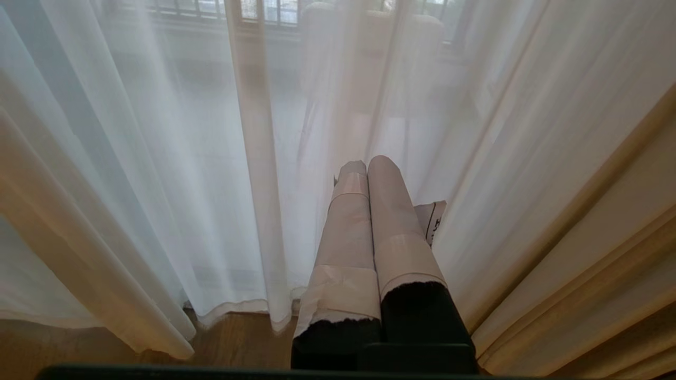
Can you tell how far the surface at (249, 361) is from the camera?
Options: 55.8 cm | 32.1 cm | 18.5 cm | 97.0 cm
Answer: 97.0 cm
